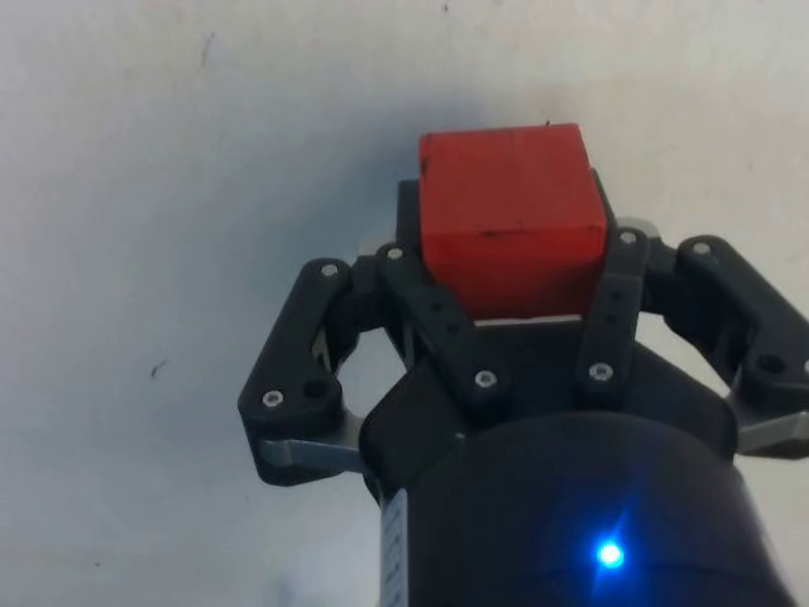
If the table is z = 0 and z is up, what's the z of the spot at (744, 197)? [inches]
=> 0.0
